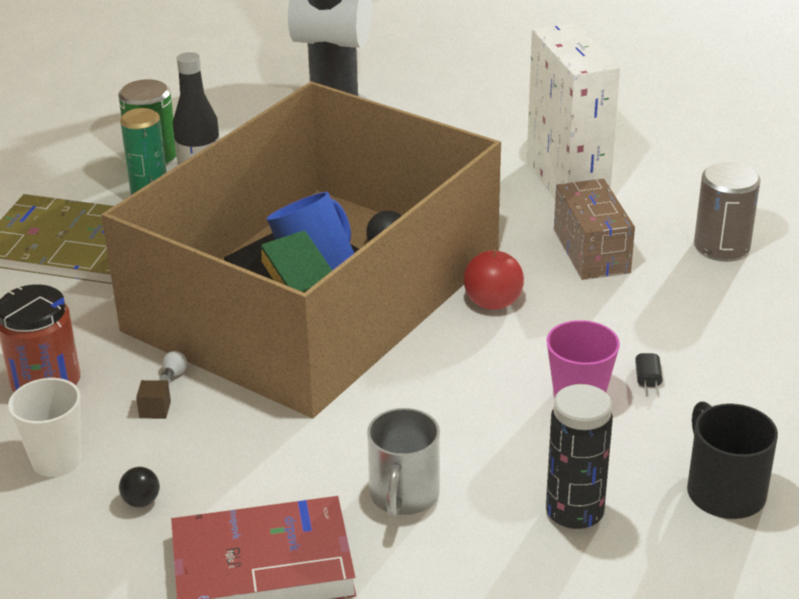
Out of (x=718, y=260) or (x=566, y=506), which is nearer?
(x=566, y=506)

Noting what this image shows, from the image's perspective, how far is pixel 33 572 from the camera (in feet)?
4.81

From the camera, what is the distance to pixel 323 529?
1472mm

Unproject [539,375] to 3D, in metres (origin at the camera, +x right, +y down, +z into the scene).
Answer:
(0.164, 0.089, 1.711)

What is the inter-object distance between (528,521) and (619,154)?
776 mm

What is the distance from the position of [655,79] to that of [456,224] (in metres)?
0.68

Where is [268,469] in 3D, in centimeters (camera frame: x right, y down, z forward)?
(-14.3, 18.5, 158.5)

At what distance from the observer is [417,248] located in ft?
5.67

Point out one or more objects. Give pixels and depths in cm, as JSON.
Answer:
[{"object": "plug", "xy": [648, 370], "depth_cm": 168.5}, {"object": "jar", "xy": [579, 456], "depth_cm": 143.9}]

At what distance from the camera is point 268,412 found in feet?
5.46

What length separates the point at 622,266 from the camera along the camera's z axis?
1.87m

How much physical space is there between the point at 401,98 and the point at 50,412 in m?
0.90

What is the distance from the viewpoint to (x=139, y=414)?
1656mm

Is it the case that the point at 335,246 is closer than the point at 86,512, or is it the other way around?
the point at 86,512

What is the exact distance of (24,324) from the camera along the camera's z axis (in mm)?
1617

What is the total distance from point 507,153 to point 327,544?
852mm

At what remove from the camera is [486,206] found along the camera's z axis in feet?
6.05

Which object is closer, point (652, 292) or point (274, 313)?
point (274, 313)
